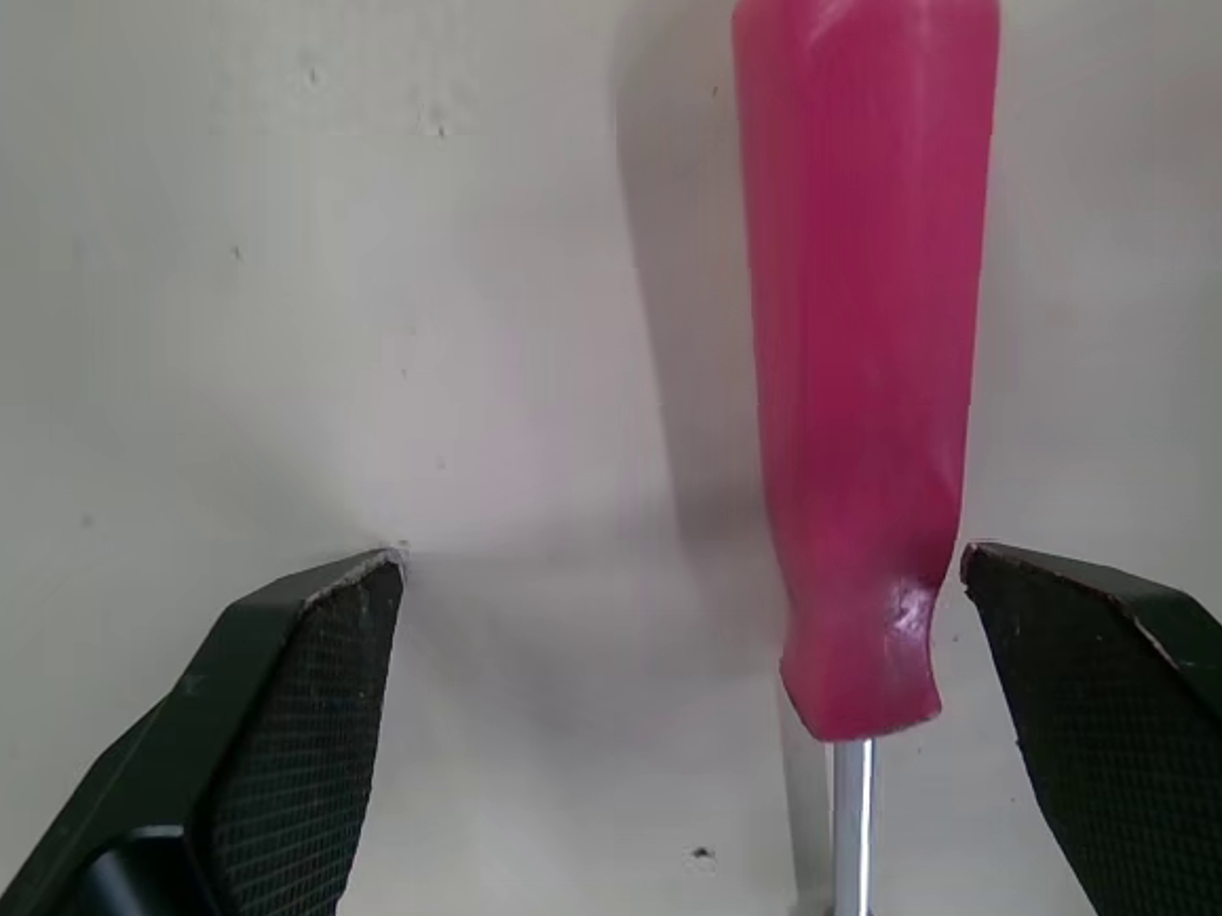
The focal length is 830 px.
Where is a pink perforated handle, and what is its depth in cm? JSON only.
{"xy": [864, 96], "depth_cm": 6.9}
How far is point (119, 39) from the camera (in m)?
0.074
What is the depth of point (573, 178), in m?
0.084
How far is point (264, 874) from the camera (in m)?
0.063
